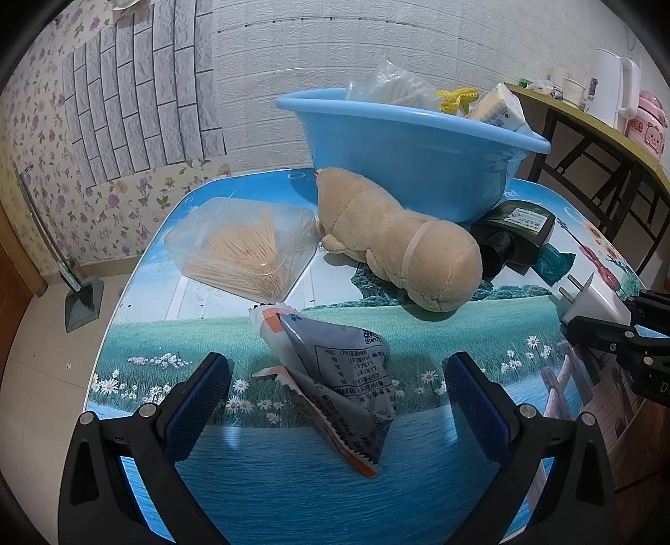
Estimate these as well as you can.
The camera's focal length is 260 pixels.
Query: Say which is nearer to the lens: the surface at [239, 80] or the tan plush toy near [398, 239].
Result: The tan plush toy near [398, 239]
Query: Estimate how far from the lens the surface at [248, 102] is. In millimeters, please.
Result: Approx. 565 millimeters
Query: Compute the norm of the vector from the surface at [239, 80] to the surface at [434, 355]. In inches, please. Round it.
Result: Approx. 30 inches
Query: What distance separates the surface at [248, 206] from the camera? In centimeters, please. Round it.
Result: Approx. 16 centimeters
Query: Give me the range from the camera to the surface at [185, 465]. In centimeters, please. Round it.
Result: Approx. 8 centimeters
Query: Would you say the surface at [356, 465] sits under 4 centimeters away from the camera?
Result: No
